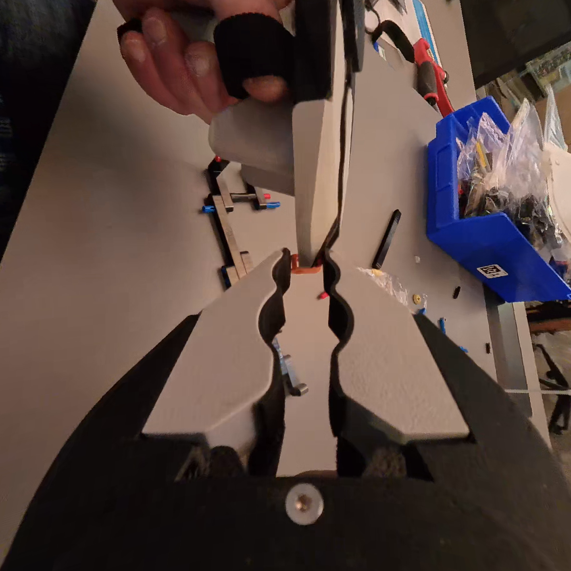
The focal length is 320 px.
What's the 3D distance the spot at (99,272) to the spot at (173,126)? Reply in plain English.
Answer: The spot at (173,126) lies at a distance from the spot at (99,272) of about 12.7 centimeters.
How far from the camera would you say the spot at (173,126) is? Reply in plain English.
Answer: From where the picture was taken, the spot at (173,126) is about 24.9 centimeters away.
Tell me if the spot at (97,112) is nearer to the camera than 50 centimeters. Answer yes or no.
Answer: Yes
